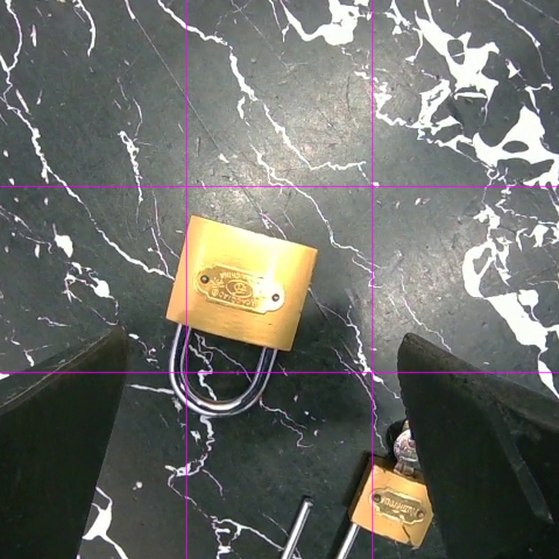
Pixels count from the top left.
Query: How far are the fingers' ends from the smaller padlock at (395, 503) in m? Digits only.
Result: 0.089
